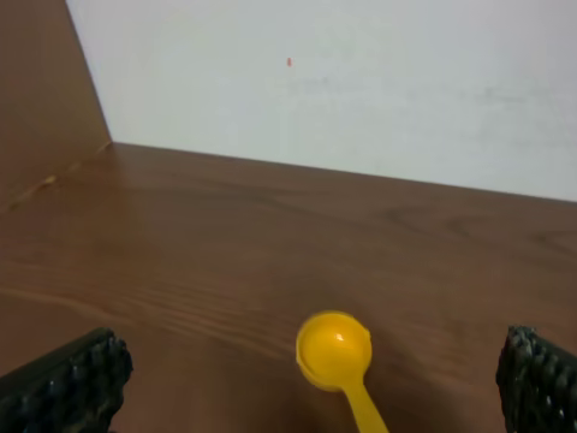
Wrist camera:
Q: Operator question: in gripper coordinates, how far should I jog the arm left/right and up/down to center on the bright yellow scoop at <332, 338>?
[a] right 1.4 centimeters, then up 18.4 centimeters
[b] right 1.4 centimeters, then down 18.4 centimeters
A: [b]
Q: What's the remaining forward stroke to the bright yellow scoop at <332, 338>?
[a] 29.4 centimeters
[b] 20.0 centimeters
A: [b]
